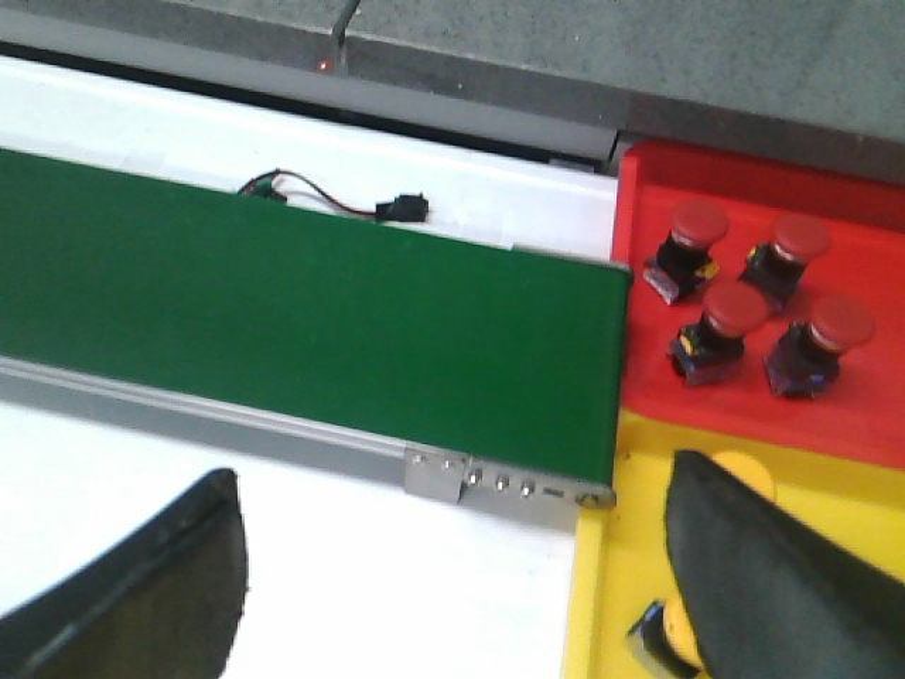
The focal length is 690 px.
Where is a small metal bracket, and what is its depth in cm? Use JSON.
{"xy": [434, 470], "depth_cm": 38.7}
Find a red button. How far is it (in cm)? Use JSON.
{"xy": [737, 307], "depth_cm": 41.9}
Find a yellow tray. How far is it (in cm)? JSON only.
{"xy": [850, 501], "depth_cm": 43.4}
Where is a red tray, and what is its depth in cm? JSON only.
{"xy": [856, 423], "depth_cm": 46.3}
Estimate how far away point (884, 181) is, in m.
0.532
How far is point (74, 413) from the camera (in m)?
0.444
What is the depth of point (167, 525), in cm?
9.2
